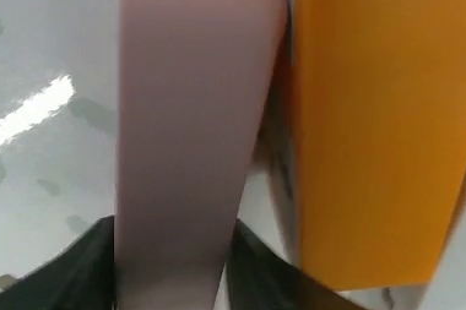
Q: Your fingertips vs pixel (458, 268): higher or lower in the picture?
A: higher
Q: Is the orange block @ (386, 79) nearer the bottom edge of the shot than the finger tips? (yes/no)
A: no
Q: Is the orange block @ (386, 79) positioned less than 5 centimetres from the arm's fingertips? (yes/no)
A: no
